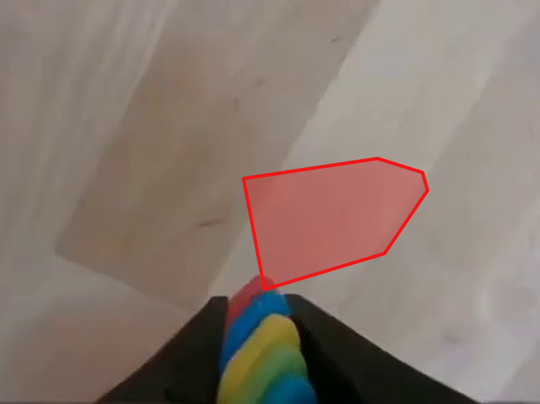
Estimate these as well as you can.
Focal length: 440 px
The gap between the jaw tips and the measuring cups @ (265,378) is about 3.4 cm.
